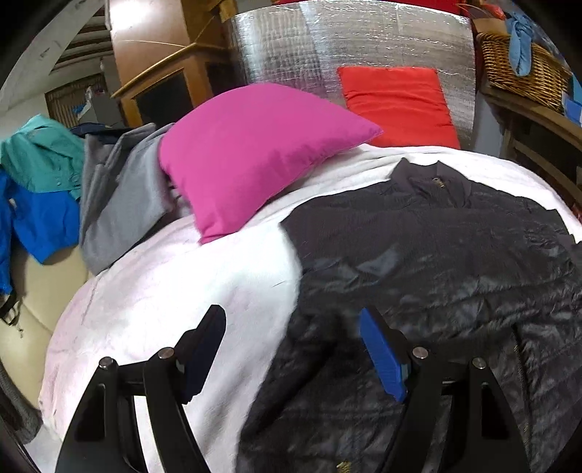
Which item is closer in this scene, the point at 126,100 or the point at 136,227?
the point at 136,227

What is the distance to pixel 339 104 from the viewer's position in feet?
2.449

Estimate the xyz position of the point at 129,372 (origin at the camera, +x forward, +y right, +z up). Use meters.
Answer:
(0.060, -0.063, -0.047)

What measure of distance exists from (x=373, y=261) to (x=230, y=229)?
0.751 feet

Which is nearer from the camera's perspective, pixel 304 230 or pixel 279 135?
pixel 304 230

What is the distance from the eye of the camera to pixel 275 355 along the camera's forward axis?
0.174 m

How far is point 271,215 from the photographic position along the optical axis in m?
0.357

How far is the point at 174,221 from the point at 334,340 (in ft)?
1.354

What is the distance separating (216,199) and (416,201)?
30.6 centimetres

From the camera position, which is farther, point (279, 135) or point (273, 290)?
point (279, 135)

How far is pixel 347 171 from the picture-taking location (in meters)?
0.423

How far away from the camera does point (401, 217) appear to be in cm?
23.2

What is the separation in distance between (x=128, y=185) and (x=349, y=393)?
1.854ft

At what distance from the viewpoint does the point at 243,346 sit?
20.0cm

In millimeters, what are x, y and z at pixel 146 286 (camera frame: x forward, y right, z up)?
(298, -230, -57)

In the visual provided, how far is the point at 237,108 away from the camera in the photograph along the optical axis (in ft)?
1.227

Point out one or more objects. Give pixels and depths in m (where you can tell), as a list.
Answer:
- black jacket (429,255): 0.180 m
- foil panel (327,47)
- grey garment (120,197): 0.397 m
- basket (545,78)

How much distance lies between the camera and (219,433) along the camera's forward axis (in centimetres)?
13.7
